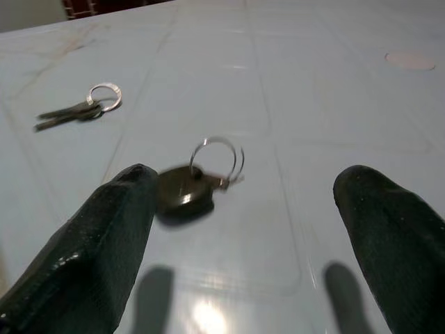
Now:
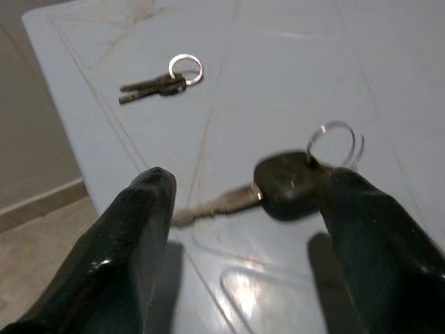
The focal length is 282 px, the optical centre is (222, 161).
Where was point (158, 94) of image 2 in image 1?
[74, 120]
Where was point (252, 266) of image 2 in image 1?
hidden
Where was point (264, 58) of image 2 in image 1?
[180, 85]
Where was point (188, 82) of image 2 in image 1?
[105, 108]
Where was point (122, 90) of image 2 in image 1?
[40, 117]
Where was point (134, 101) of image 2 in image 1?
[51, 127]
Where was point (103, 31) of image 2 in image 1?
[30, 62]
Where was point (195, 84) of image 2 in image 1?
[112, 110]
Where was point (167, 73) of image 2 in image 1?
[85, 101]
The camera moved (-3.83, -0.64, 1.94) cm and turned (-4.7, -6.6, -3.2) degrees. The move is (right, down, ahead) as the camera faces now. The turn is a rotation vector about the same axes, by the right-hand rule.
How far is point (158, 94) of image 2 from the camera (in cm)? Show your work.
Match in image 1: (74, 120)
Lens distortion: small
Corrected for the turn = (74, 120) rotated by (4.7, 6.6, 3.2) degrees = (114, 92)
Disparity in x = 114 - 158 = -44 px
Pixels from centre = 114 - 222 = -108 px
Depth = (focal length * move right - pixels from centre * move ahead) / disparity = (282 * (-3.83) - (-108) * 1.94) / (-44) = (-1080.06 - (-209.52)) / (-44) = -870.54 / (-44) = 19.8 cm
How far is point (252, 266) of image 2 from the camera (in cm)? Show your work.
Match in image 1: hidden, so can't triangulate
Depth by eye ~ 11.3 cm
